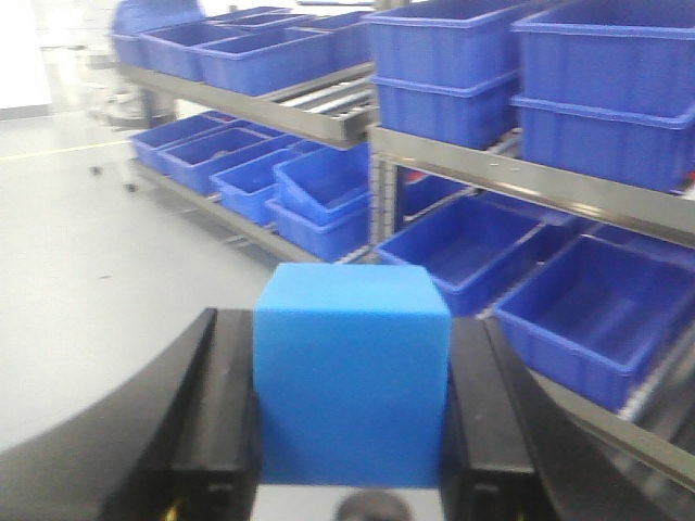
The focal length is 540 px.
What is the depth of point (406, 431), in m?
0.096
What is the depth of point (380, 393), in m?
0.093
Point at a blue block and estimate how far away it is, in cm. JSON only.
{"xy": [351, 339], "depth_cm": 9.0}
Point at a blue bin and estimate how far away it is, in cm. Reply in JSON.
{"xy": [594, 317], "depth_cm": 152.8}
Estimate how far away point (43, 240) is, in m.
3.065
